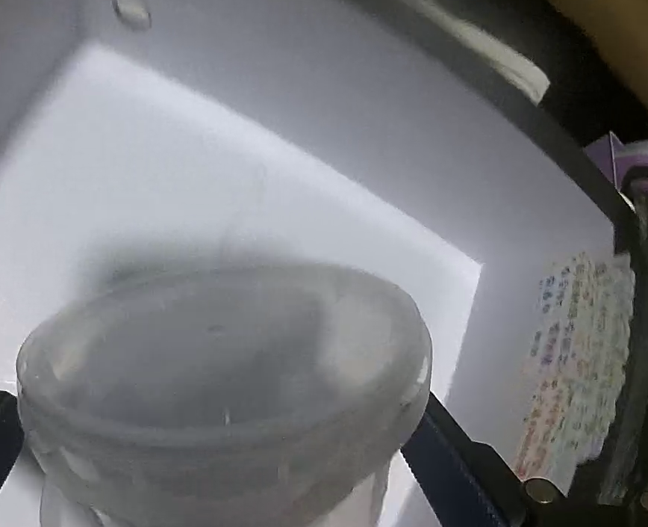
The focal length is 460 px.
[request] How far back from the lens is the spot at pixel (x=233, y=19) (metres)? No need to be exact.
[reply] 0.16
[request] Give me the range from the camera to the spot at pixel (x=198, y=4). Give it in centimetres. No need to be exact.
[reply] 16
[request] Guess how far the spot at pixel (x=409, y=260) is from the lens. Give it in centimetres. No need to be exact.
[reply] 25
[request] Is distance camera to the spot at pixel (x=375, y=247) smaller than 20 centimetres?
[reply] No
